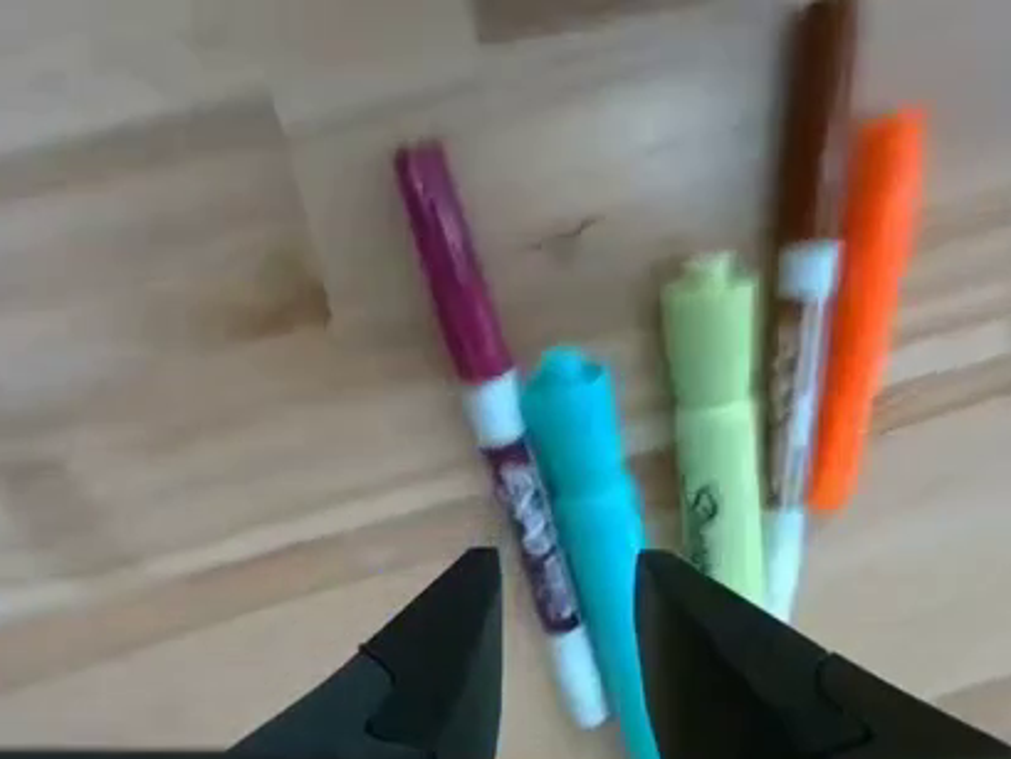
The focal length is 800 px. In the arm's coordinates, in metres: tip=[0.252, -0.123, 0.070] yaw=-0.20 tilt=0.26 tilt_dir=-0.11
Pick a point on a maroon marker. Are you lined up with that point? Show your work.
Maroon marker: pixel (490, 458)
Where the gripper would land: (473, 438)
Offset right in the picture ≈ 0.004 m
Offset up in the picture ≈ -0.004 m
Picture right, in the arm's axes = (cos(yaw), sin(yaw)) = (cos(-0.20), sin(-0.20)) = (0.980, -0.199)
Picture up, in the arm's axes = (-sin(yaw), cos(yaw)) = (0.199, 0.980)
Move = offset right * picture right + offset up * picture up = 0.004 * (0.980, -0.199) + (-0.004) * (0.199, 0.980) = (0.003, -0.005) m
New position = tip + move = (0.252, -0.123) + (0.003, -0.005) = (0.255, -0.128) m
Length of the move = sqrt(0.003^2 + (-0.005)^2) = 0.006 m
Lined up (within 0.02 m)? 0.006 < 0.02, so yes
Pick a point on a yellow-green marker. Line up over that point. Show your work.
Yellow-green marker: pixel (715, 424)
Where the gripper would land: (473, 438)
Offset right in the picture ≈ 0.051 m
Offset up in the picture ≈ 0.003 m
Picture right, in the arm's axes = (cos(yaw), sin(yaw)) = (cos(-0.20), sin(-0.20)) = (0.980, -0.199)
Picture up, in the arm's axes = (-sin(yaw), cos(yaw)) = (0.199, 0.980)
Move = offset right * picture right + offset up * picture up = 0.051 * (0.980, -0.199) + 0.003 * (0.199, 0.980) = (0.051, -0.007) m
New position = tip + move = (0.252, -0.123) + (0.051, -0.007) = (0.303, -0.130) m
Length of the move = sqrt(0.051^2 + (-0.007)^2) = 0.051 m
Lined up to begin with (within 0.02 m)? 0.051 >= 0.02, so no
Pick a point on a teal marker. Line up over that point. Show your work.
Teal marker: pixel (594, 545)
Where the gripper would land: (473, 438)
Offset right in the picture ≈ 0.026 m
Offset up in the picture ≈ -0.024 m
Picture right, in the arm's axes = (cos(yaw), sin(yaw)) = (cos(-0.20), sin(-0.20)) = (0.980, -0.199)
Picture up, in the arm's axes = (-sin(yaw), cos(yaw)) = (0.199, 0.980)
Move = offset right * picture right + offset up * picture up = 0.026 * (0.980, -0.199) + (-0.024) * (0.199, 0.980) = (0.021, -0.029) m
New position = tip + move = (0.252, -0.123) + (0.021, -0.029) = (0.273, -0.152) m
Length of the move = sqrt(0.021^2 + (-0.029)^2) = 0.036 m
Lined up to begin with (within 0.02 m)? 0.036 >= 0.02, so no
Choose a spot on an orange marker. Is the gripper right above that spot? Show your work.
Orange marker: pixel (866, 292)
Where the gripper would land: (473, 438)
Offset right in the picture ≈ 0.088 m
Offset up in the picture ≈ 0.030 m
Picture right, in the arm's axes = (cos(yaw), sin(yaw)) = (cos(-0.20), sin(-0.20)) = (0.980, -0.199)
Picture up, in the arm's axes = (-sin(yaw), cos(yaw)) = (0.199, 0.980)
Move = offset right * picture right + offset up * picture up = 0.088 * (0.980, -0.199) + 0.030 * (0.199, 0.980) = (0.092, 0.012) m
New position = tip + move = (0.252, -0.123) + (0.092, 0.012) = (0.344, -0.111) m
Length of the move = sqrt(0.092^2 + 0.012^2) = 0.093 m
Lined up (within 0.02 m)? 0.093 >= 0.02, so no
